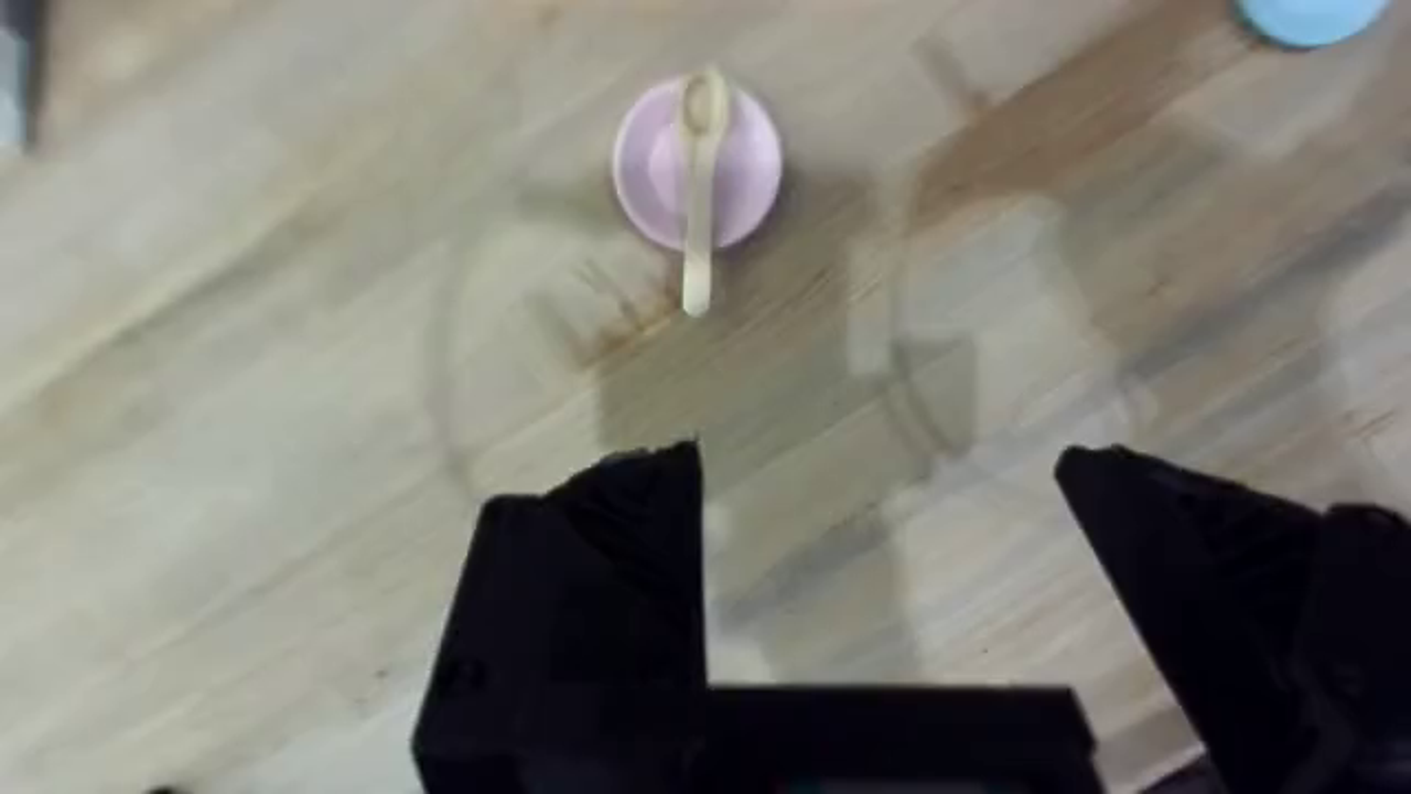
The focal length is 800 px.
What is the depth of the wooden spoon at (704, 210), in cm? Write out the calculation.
True size ≈ 11.0 cm
Edges: (704, 71), (704, 312)
Size in the image = 312 - 71 = 241 px
Depth = focal length × true size / size in the image = 800 × 11.0 / 241 = 36.5 cm
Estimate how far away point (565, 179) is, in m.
0.39
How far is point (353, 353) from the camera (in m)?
0.40
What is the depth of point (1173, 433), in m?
0.42
